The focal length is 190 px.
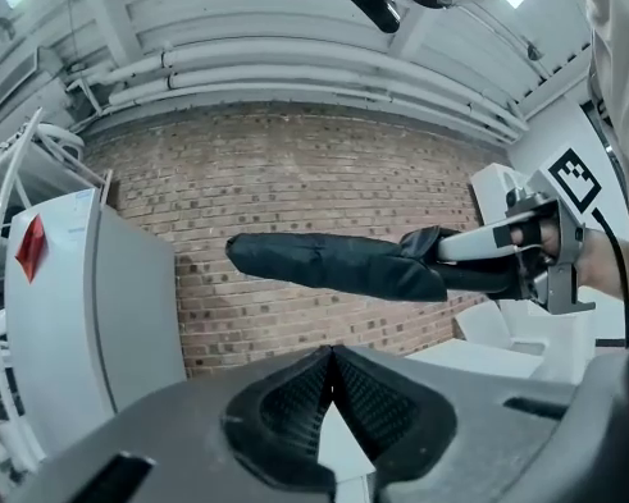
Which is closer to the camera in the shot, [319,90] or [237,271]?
[237,271]

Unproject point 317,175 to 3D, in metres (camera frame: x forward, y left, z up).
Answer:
(1.155, -0.013, 0.469)

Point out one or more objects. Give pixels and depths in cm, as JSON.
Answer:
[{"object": "umbrella", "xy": [338, 264], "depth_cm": 20.6}]

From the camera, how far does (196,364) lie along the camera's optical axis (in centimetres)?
84.9

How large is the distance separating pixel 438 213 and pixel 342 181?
0.77 metres

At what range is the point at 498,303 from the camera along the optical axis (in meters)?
1.12

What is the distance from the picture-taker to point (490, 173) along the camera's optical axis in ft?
3.76

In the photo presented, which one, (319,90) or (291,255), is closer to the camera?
(291,255)

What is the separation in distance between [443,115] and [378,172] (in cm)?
103.8

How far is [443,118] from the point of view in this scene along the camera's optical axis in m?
1.47

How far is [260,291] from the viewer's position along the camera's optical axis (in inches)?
38.39

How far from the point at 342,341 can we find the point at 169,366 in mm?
838

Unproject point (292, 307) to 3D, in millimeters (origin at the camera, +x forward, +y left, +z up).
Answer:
(985, 115, -293)

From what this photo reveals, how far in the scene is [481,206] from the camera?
1.29 metres

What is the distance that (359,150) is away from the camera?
1.25 m

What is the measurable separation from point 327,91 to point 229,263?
1.32 meters

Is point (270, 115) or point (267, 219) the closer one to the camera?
point (267, 219)

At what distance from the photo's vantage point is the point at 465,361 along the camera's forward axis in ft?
2.48
